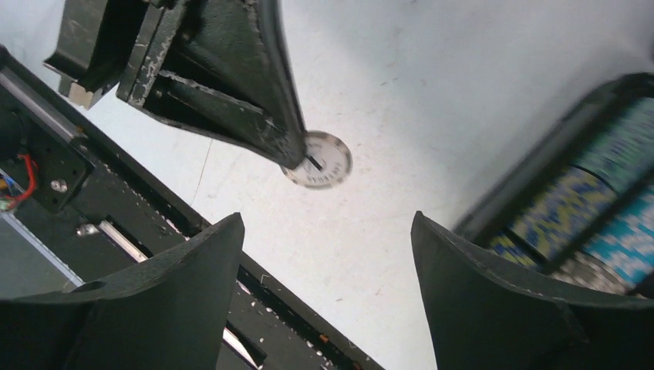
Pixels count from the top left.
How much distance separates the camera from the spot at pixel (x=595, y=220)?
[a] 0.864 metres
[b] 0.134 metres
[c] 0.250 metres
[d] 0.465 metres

c

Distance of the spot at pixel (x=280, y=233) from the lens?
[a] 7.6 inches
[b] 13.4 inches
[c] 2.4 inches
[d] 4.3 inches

b

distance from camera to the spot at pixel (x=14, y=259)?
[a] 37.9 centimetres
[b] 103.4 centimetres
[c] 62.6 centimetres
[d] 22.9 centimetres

a

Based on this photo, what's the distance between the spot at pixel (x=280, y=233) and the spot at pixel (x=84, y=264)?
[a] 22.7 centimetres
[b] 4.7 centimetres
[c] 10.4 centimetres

a

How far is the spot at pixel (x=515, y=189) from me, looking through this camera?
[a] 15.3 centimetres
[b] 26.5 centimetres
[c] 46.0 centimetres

b

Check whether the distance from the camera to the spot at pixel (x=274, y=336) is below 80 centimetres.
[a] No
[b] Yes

b

